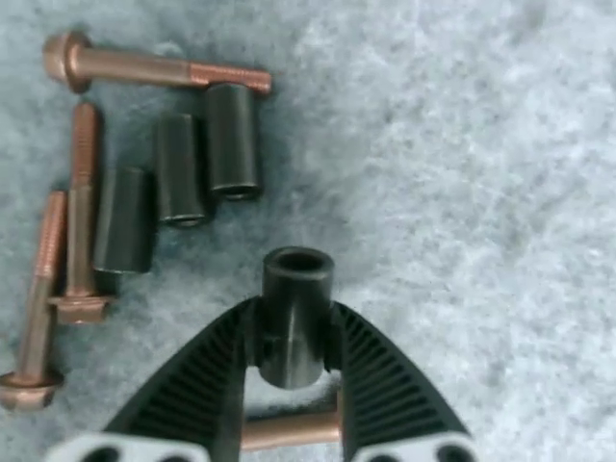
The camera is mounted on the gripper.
1. What's the z-distance of pixel [215, 117] from the camera? Answer in mm.
138 mm
2. What's the z-distance of the black sleeve at [297, 288] from the camera? Answer in mm.
110 mm
3. What's the z-distance of pixel [577, 444] from the camera? Answer in mm.
146 mm
4. What's the z-distance of pixel [417, 321] from the camera? Answer in mm.
147 mm
5. What's the z-distance of pixel [561, 365] from the camera? Answer in mm.
146 mm
6. What's the z-distance of pixel [25, 130] from the camera? Answer in mm.
150 mm
7. What's the as-the-crow-flies distance from the black sleeve at [297, 288] to pixel [561, 365]? Answer in mm.
99 mm
8. I'd like the distance from the camera to pixel [406, 34]. Answer in mm.
147 mm
